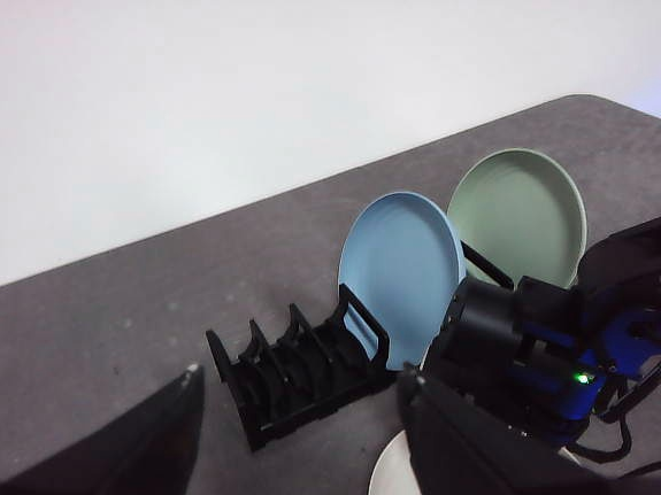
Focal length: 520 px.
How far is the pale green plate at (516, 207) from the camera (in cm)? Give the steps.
Real size: about 13.8 cm
Edges: (492, 262), (565, 170)
Size in pixels = sqrt((565 - 492)^2 + (262 - 170)^2) = 117 px
Depth = focal length * real size / size in pixels = 520 * 13.8 / 117 = 61.3 cm
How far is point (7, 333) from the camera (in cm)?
73.3
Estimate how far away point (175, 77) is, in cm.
76.1
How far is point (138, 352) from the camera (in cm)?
67.7
